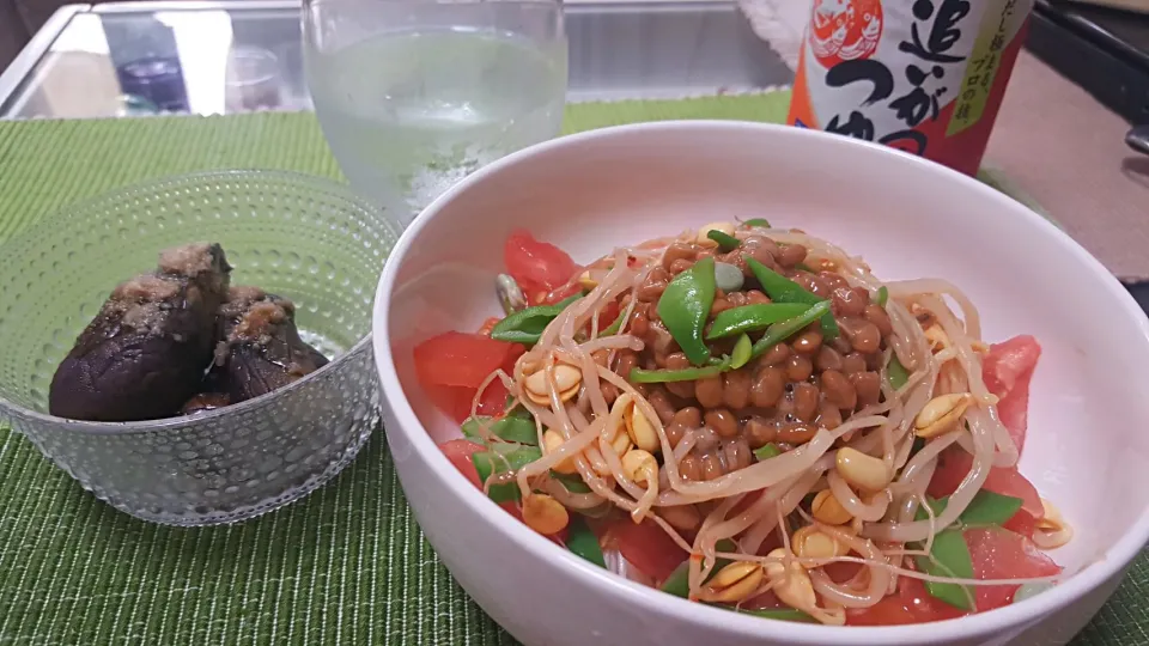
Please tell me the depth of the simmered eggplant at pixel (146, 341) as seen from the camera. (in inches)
Its depth is about 11.7 inches.
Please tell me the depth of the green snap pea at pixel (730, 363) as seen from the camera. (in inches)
Its depth is about 10.3 inches.
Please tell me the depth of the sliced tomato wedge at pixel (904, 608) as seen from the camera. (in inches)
Its depth is about 10.1 inches.
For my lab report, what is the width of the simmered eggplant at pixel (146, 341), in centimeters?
roughly 3.4 centimeters
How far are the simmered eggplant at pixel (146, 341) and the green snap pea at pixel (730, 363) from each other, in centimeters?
I'd say 15.2 centimeters.
